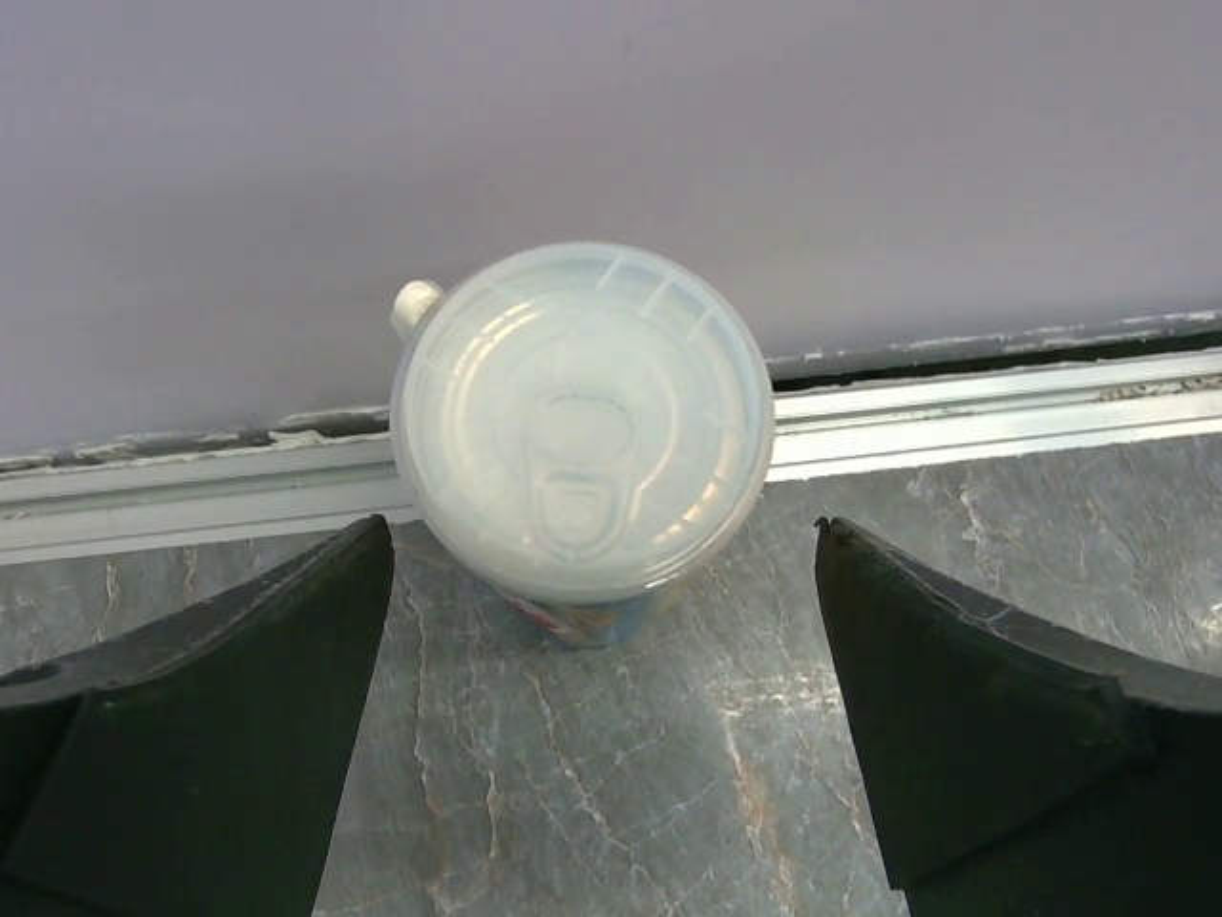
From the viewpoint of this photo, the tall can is 0.126 meters away.
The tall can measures 0.065 meters across.
